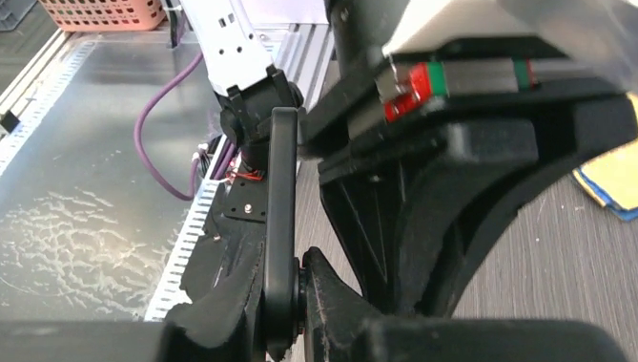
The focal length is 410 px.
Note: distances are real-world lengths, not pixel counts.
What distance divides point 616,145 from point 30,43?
3012 mm

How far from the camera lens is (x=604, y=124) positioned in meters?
0.11

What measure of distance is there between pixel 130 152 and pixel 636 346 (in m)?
0.65

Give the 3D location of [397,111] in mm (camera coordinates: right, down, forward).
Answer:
(20, -17, 106)

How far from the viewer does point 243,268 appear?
4.48 inches

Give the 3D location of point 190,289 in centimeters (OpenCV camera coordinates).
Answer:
(-15.0, 12.6, 46.5)

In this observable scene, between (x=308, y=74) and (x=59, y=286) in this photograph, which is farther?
(x=308, y=74)

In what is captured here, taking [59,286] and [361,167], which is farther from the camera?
[59,286]

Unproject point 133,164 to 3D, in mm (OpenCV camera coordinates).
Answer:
(-275, -24, 593)

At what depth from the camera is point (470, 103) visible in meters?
0.10

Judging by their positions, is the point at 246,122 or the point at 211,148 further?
the point at 211,148

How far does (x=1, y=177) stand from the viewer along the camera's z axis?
60.4cm

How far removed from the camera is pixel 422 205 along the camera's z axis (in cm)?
12.1

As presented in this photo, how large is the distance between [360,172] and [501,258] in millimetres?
371

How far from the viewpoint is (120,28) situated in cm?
79.8

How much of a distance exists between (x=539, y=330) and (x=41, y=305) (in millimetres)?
577

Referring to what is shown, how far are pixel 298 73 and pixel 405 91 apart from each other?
606 millimetres

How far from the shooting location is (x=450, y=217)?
0.430 feet

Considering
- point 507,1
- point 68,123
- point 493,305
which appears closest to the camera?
point 507,1

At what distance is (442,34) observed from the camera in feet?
0.30

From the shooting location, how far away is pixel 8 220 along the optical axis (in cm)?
55.2

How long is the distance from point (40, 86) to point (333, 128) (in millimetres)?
796

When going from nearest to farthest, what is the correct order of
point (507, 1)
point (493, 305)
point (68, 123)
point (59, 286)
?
point (507, 1)
point (493, 305)
point (59, 286)
point (68, 123)
